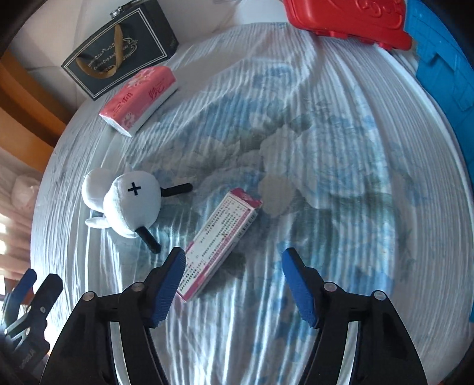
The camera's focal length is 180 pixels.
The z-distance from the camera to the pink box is 0.142 m.
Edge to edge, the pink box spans 0.032 m.
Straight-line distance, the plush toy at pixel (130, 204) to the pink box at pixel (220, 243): 0.081 m.
